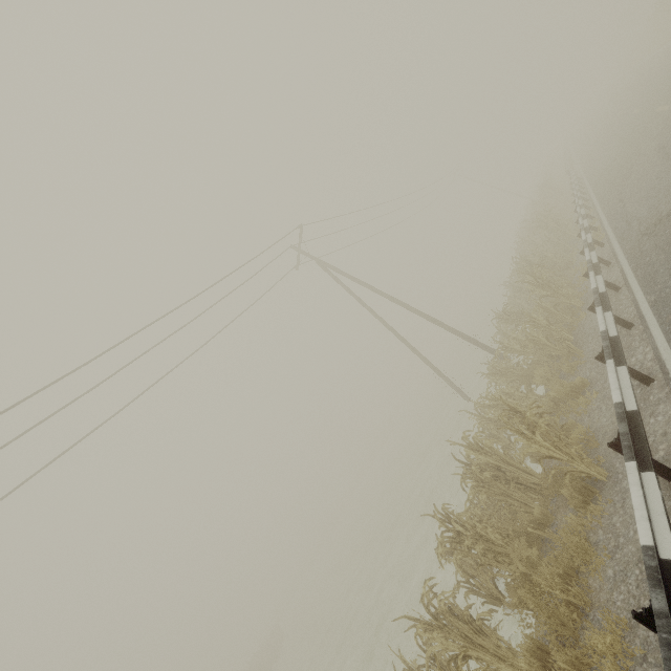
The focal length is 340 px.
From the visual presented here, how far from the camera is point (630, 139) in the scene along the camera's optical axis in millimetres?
15055

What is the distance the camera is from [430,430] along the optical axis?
1099 inches

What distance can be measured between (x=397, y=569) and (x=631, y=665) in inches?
552

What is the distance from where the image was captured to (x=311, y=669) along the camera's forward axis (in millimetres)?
19344

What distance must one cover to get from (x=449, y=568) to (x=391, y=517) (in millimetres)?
12601

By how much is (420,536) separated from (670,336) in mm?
13242

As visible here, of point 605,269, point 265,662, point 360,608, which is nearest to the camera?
point 605,269

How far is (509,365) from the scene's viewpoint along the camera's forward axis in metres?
11.7

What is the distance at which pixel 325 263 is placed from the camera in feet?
59.2

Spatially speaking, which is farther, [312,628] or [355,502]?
[355,502]

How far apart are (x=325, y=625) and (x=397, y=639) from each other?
14690 millimetres

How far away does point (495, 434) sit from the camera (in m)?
8.95

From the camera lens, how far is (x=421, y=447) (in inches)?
1065

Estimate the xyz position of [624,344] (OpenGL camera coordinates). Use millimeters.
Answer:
(5969, -184, -6934)

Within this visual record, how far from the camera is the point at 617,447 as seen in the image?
4.18m

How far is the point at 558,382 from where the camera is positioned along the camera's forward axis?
7891mm

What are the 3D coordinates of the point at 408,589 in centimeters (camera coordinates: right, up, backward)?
(280, -977, -1290)

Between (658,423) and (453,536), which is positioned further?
(453,536)

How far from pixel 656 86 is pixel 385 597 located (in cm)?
2715

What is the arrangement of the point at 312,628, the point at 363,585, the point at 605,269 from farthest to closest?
1. the point at 312,628
2. the point at 363,585
3. the point at 605,269

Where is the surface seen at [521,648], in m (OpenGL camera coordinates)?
(2.49, -4.19, -4.49)

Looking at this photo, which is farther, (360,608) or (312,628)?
(312,628)
